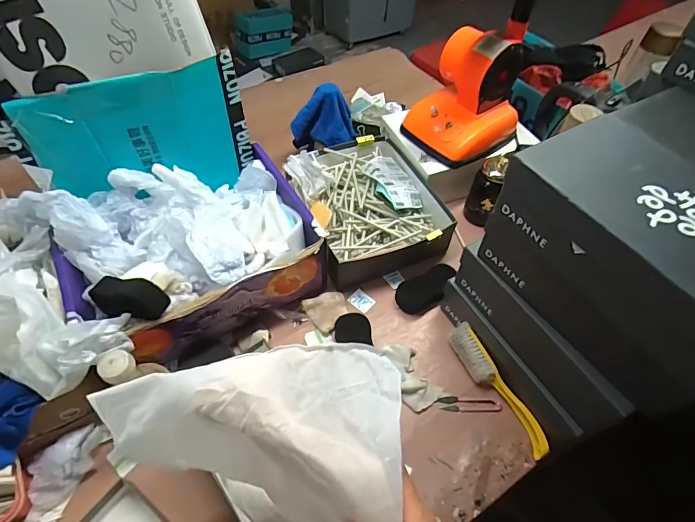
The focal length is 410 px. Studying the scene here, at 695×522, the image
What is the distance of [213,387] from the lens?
352 millimetres

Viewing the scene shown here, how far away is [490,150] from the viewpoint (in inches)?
34.94

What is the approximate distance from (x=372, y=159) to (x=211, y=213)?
1.307 feet

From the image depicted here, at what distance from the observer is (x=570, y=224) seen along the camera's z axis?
17.42 inches

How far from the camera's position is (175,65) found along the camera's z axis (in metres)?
0.638

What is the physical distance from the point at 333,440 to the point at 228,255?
1.272 ft

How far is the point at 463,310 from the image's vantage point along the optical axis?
717mm

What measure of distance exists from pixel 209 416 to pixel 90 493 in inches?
16.25

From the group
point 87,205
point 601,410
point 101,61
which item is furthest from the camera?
point 87,205

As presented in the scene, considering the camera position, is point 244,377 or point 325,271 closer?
point 244,377

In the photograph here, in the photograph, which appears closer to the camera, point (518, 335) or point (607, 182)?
point (607, 182)

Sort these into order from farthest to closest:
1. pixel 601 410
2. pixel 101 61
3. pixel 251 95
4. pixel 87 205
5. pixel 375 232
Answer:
pixel 251 95
pixel 375 232
pixel 87 205
pixel 101 61
pixel 601 410

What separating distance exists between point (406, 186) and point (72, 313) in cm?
64.1

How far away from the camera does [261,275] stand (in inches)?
26.27

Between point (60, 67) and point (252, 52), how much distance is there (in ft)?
6.877

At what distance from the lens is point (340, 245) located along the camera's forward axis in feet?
2.798

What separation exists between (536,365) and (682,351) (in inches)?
8.98

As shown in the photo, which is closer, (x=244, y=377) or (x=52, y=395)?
(x=244, y=377)

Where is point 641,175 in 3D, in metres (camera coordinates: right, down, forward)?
(0.317, -0.093, 0.445)

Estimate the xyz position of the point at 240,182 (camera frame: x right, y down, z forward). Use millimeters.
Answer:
(-202, -148, 780)

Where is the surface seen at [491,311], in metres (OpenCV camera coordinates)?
(0.227, 0.079, 0.649)

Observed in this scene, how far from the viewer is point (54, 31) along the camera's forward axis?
55.0cm

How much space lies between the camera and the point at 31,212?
0.672m
